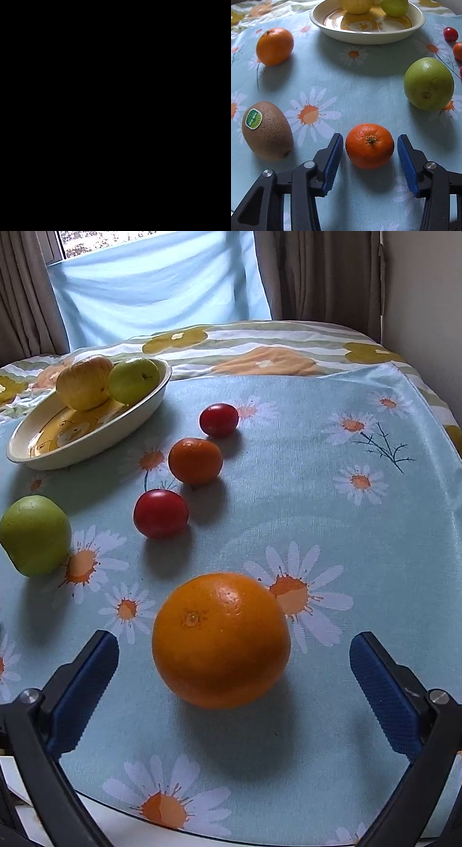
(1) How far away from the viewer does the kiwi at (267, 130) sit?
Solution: That's 4.3 inches.
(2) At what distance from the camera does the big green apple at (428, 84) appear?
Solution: The depth is 4.2 inches.
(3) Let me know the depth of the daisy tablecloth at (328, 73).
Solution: It's 6.9 inches away.
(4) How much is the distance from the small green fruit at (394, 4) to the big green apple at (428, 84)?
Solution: They're about 7.3 inches apart.
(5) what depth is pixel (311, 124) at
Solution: Approximately 5.8 inches.
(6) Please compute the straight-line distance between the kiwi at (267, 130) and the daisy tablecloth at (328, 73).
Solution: They're about 4.0 inches apart.
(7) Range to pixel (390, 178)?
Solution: Depth: 4.5 inches.
